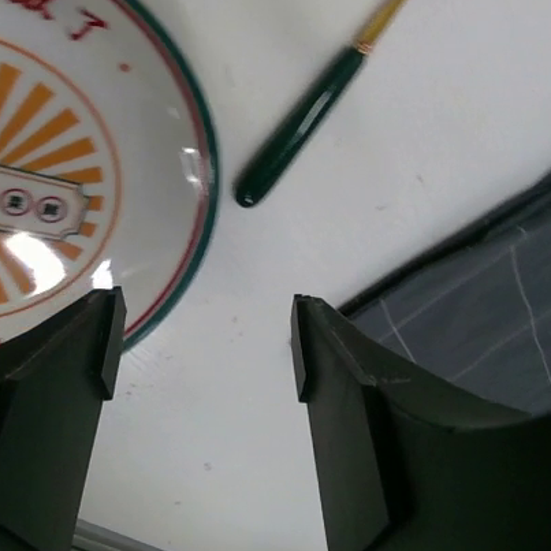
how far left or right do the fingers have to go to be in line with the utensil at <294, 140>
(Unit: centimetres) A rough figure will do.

4 centimetres right

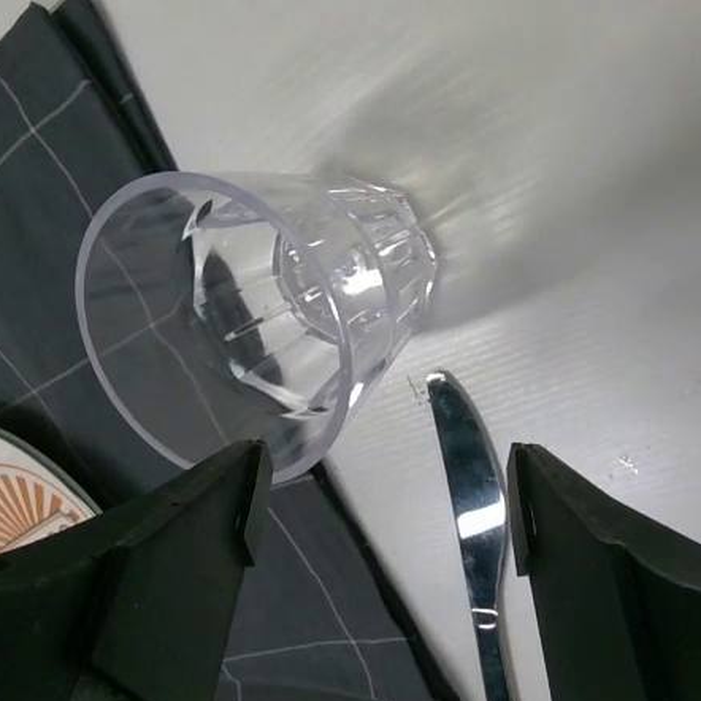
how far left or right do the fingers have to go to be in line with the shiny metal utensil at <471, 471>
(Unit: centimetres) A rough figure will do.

3 centimetres right

